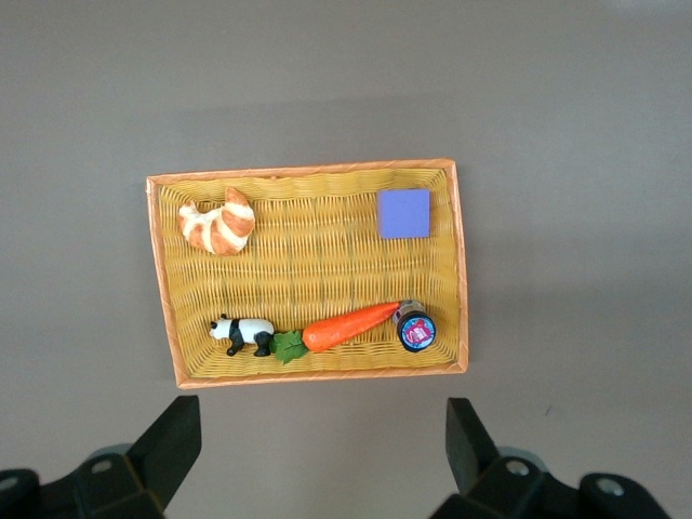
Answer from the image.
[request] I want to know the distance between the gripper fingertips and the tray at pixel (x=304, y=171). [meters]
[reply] Around 0.41 m.
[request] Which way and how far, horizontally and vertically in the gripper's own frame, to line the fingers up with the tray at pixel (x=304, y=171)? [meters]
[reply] Left by 0.05 m, up by 0.15 m.
